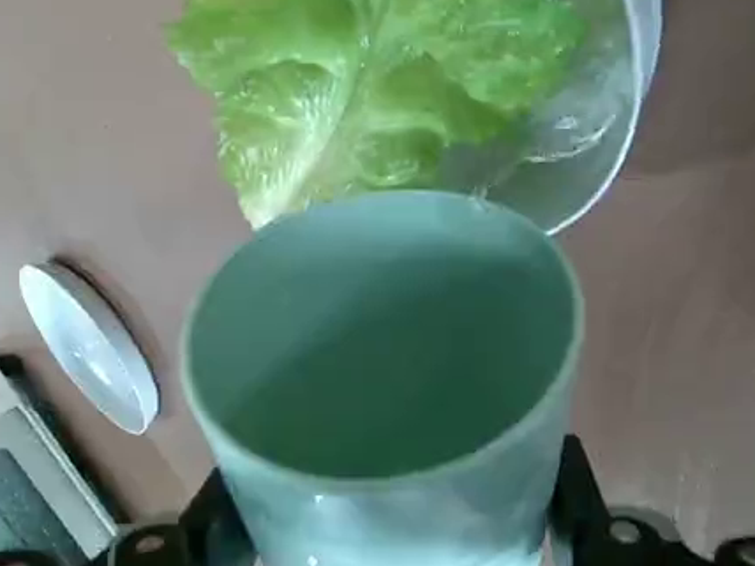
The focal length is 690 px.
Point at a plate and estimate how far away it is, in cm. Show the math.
Position in the image: (96, 364)
Edge pixels: (32, 265), (150, 423)
Span in pixels = √((150 - 32)² + (423 - 265)²) = 197 px
Physical span ≈ 16.9 cm
Distance = focal length × physical span / span in pixels = 690 × 16.9 / 197 = 59.2 cm
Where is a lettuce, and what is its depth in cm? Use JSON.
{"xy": [373, 23], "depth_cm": 18.9}
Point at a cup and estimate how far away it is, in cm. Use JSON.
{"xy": [381, 350], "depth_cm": 14.8}
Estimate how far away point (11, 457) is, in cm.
85.5
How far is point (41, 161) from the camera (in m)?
0.509
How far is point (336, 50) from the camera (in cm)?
19.2
